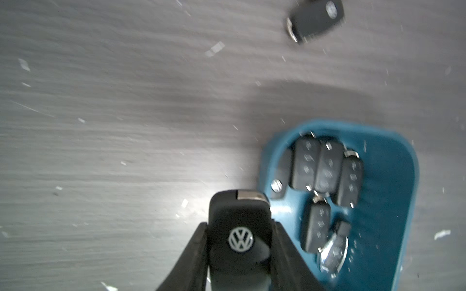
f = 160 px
Question: i need the depth for the black car key at [306, 153]
Answer: 7.3 inches

Question: What is the true length of the black car key at [306, 153], not its size in pixels?
Answer: 2.3 inches

